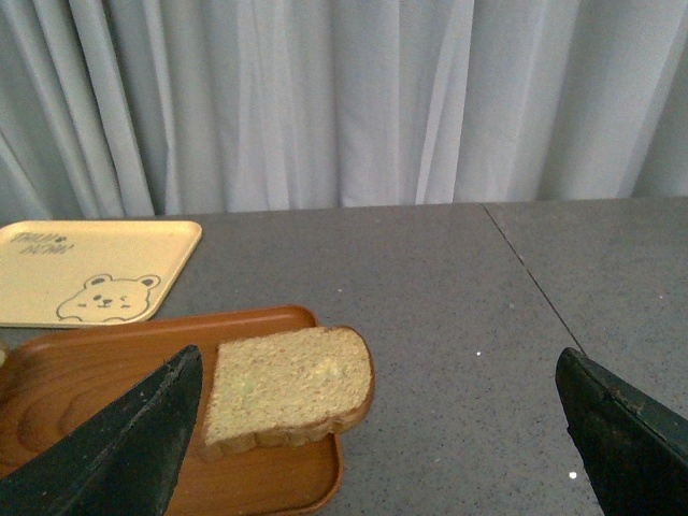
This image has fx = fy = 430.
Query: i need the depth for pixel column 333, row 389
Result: 35.2 centimeters
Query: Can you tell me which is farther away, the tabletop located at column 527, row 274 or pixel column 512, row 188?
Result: pixel column 512, row 188
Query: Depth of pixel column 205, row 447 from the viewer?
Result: 33.5 centimeters
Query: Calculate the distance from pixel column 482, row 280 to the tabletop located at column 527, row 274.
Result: 6.1 centimeters
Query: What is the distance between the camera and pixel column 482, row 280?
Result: 53.2 centimeters
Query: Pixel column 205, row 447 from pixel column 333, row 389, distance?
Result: 11.0 centimeters
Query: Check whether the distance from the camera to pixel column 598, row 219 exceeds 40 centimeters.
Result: yep
